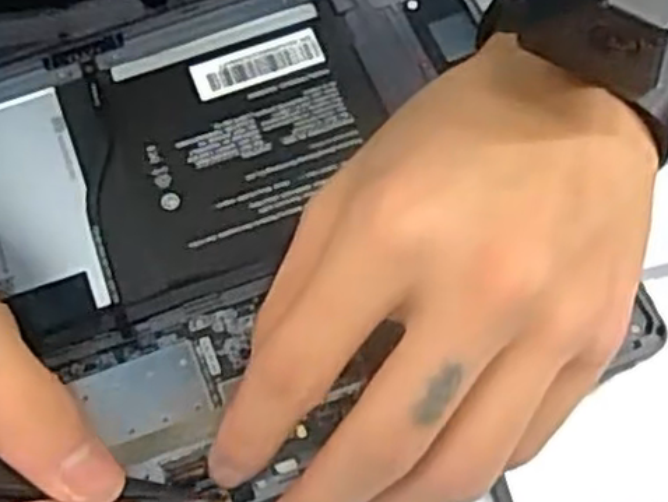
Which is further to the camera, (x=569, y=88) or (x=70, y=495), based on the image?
(x=569, y=88)

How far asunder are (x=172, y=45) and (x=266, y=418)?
0.485 ft

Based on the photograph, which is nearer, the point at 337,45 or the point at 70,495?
the point at 70,495

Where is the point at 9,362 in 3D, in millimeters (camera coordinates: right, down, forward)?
(-74, 25, 207)

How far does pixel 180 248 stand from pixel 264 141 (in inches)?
1.76

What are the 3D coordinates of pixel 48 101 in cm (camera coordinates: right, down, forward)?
(-9.5, -5.0, 30.6)

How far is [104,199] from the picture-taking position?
11.49 inches

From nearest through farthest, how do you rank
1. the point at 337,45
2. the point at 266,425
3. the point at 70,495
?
the point at 70,495, the point at 266,425, the point at 337,45

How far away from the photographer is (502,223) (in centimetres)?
21.3

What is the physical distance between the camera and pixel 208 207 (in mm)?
291

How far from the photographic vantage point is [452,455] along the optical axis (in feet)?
0.748

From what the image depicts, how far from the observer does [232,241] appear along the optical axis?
28.7cm

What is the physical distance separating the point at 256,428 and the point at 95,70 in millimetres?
147

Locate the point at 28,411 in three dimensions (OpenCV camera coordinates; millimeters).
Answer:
(-70, 37, 207)

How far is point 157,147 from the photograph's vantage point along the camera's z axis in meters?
0.299

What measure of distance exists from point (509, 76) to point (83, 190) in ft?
0.440

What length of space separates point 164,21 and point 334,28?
0.058 meters

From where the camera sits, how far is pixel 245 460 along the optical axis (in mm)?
239

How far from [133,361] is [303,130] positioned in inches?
3.65

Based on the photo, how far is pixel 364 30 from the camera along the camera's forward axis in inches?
12.73

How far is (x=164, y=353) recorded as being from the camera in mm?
271

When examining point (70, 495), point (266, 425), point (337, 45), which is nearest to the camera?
point (70, 495)

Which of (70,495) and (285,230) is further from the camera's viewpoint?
(285,230)
